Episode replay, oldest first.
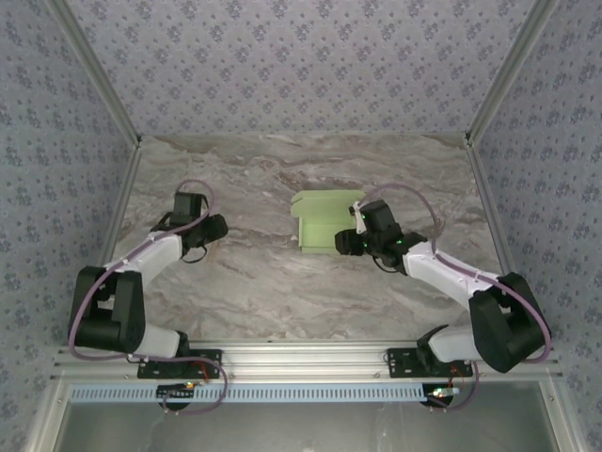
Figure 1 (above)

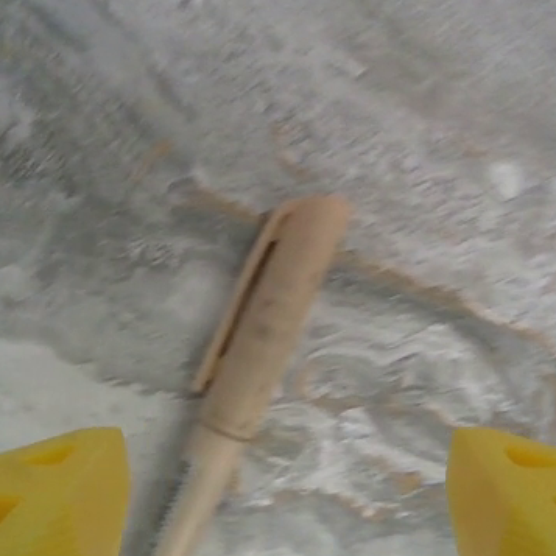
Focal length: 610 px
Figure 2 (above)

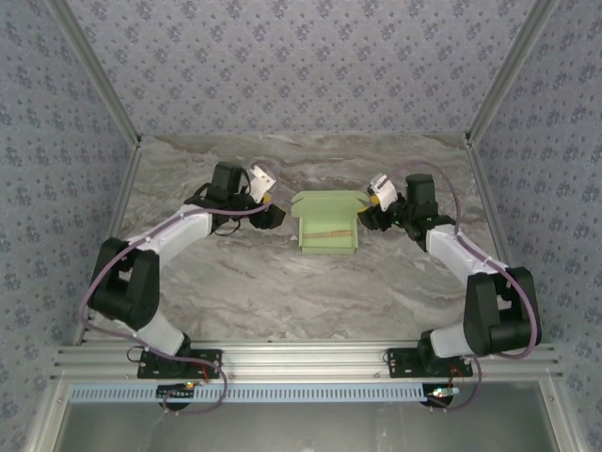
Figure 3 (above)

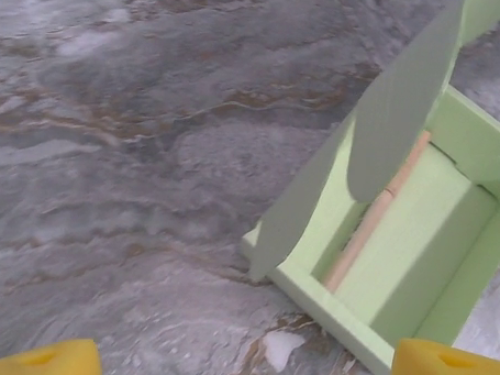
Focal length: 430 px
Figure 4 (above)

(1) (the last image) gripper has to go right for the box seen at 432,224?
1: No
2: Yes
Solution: 2
